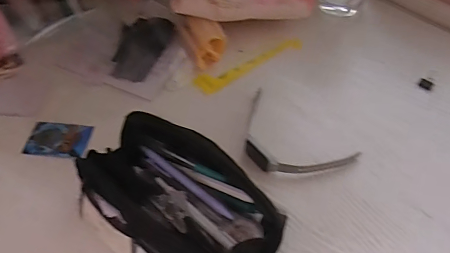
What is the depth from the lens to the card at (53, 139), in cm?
51.2
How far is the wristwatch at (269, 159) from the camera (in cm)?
47.9
